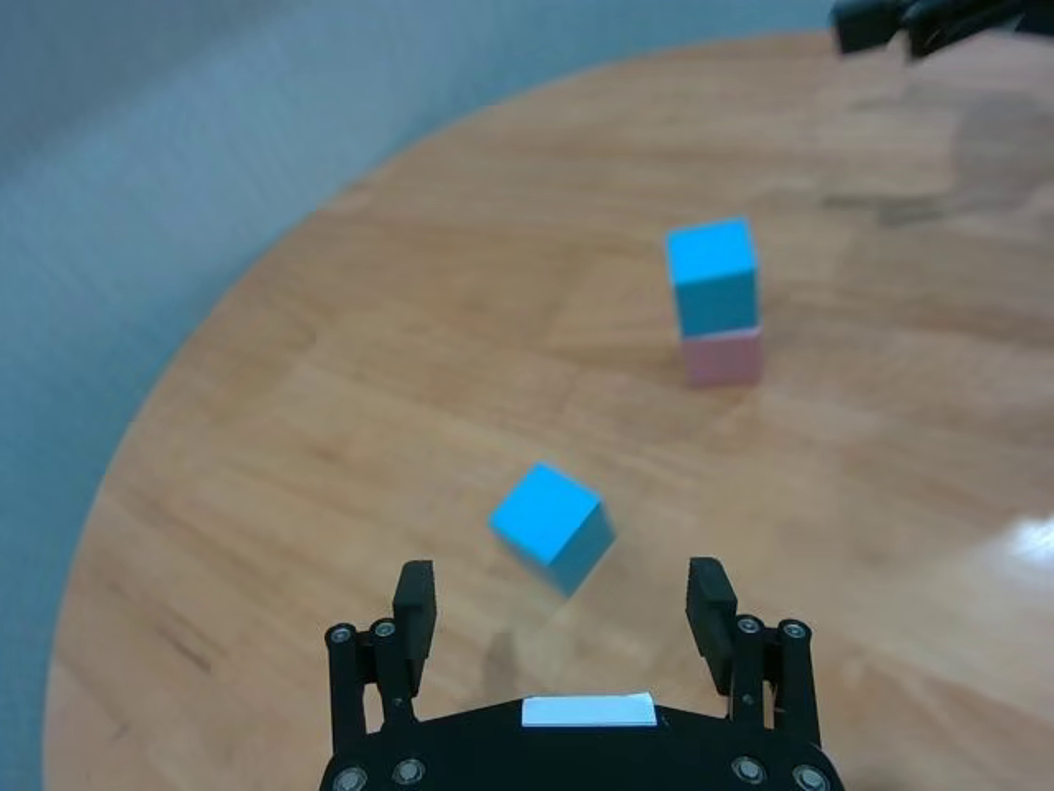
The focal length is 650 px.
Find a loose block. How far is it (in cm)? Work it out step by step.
Pixel: (555, 521)
Edges: (513, 488), (600, 559)
Apparent span = √((600 - 513)² + (559 - 488)²) = 112 px
Physical span ≈ 4.2 cm
Distance = focal length × physical span / apparent span = 650 × 4.2 / 112 = 24.4 cm
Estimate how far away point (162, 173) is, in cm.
40.2
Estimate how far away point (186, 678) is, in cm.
26.2
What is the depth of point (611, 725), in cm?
10.3
